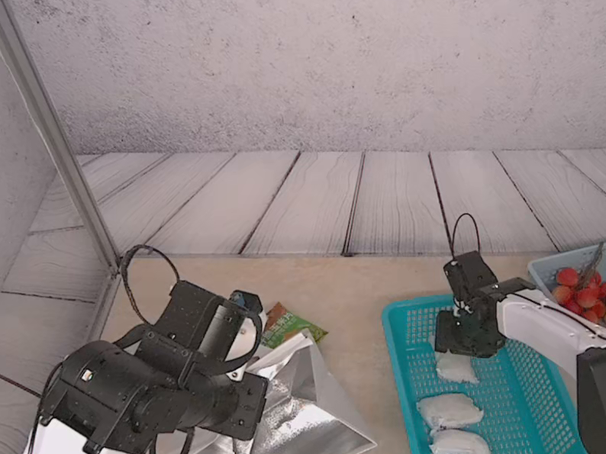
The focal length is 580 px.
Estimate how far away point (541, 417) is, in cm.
94.4
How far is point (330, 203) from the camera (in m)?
1.166
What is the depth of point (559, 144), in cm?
107.0
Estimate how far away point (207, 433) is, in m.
0.583
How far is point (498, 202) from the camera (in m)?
1.168
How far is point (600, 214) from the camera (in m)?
1.200
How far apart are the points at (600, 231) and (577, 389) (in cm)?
72.4
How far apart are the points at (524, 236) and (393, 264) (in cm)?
28.8
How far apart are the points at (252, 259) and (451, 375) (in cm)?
52.1
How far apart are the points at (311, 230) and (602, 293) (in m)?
0.601
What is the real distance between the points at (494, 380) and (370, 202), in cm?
42.6
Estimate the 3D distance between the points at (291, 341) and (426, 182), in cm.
59.9
